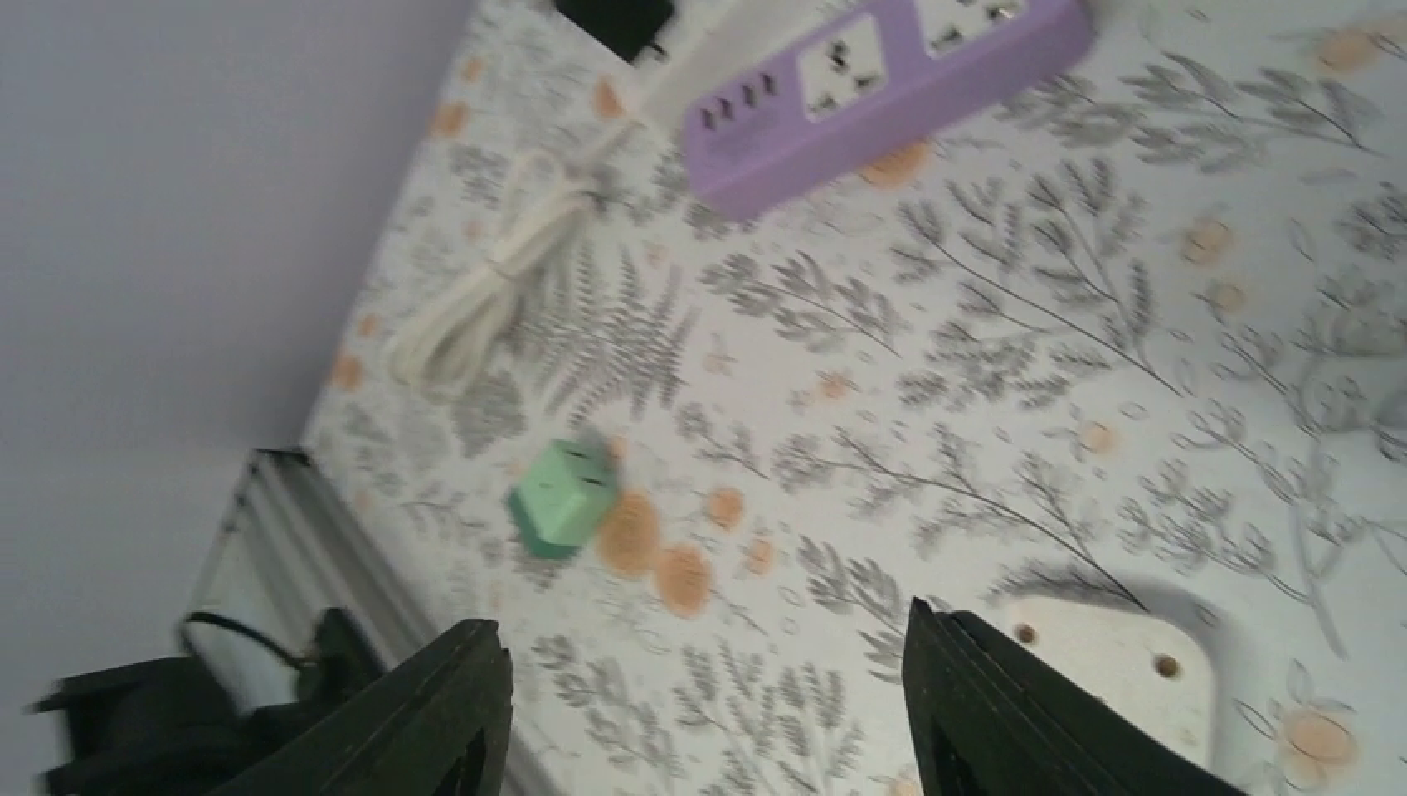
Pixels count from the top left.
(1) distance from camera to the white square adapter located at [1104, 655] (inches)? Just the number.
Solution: 7.8
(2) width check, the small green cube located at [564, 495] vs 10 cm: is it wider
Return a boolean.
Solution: False
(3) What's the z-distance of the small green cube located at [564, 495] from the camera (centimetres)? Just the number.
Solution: 33.1
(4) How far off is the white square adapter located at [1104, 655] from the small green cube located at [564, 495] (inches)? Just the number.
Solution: 8.8
